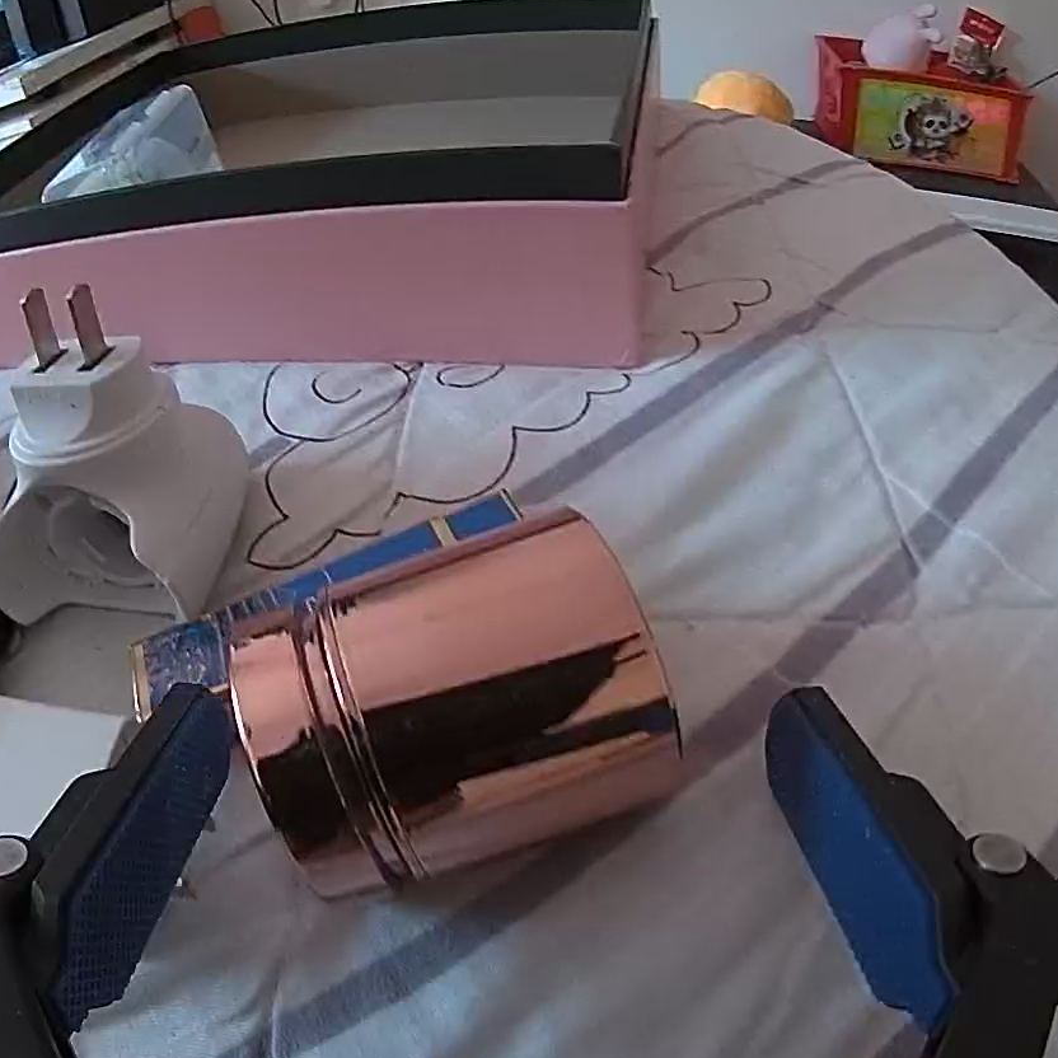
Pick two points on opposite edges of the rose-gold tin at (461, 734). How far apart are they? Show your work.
Actual span: about 4.3 cm
Edges: (402, 563), (503, 853)
Span in the image = sqrt((503 - 402)^2 + (853 - 563)^2) = 307 px
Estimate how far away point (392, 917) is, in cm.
10.5
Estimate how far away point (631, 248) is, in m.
0.177
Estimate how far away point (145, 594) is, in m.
0.160
